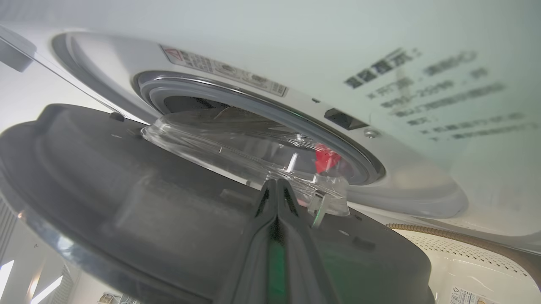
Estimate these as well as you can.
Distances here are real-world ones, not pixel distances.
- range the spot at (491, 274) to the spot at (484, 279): 0.019 m
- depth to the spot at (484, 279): 0.355 m
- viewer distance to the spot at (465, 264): 0.376 m
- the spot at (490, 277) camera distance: 0.348 m
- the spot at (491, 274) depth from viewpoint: 0.344 m
